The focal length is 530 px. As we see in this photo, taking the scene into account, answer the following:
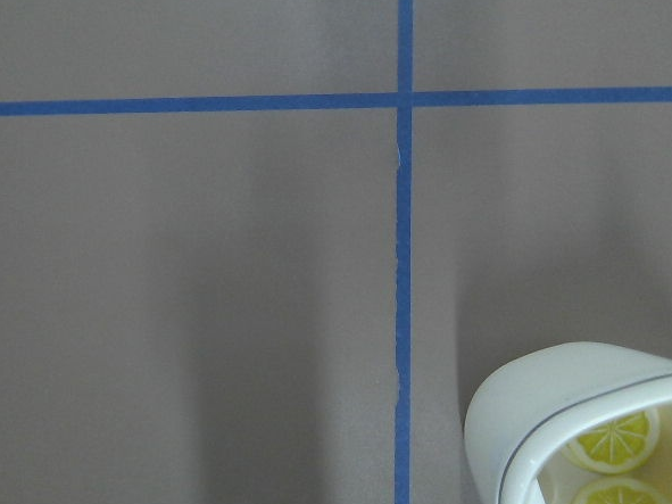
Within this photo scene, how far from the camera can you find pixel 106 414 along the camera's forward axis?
1.220ft

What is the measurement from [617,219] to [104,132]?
1.171ft

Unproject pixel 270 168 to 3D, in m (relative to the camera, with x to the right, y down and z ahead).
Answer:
(-0.046, -0.058, 0.364)

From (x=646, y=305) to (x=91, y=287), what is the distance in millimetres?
379

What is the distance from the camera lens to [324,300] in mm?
361

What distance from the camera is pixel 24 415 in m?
0.38

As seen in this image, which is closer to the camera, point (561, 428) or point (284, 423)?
point (561, 428)

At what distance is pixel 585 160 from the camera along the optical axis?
0.35m

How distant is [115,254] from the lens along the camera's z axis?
371mm

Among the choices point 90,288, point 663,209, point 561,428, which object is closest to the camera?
point 561,428

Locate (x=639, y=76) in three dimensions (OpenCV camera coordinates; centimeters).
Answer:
(19.9, -11.5, 34.8)

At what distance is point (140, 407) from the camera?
0.37m

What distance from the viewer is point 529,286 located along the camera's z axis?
0.35m

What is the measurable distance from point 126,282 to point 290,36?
0.21 meters

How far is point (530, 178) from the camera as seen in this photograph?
1.157 feet

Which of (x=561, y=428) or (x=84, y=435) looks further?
(x=84, y=435)

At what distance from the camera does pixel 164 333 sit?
1.211 ft

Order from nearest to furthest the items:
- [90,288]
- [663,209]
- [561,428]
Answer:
1. [561,428]
2. [663,209]
3. [90,288]

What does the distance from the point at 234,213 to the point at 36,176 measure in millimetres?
148

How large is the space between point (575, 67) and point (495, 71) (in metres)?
0.05

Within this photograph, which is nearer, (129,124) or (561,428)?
(561,428)

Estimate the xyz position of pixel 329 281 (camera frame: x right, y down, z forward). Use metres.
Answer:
(-0.005, 0.020, 0.361)

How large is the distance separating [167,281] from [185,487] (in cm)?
14.6
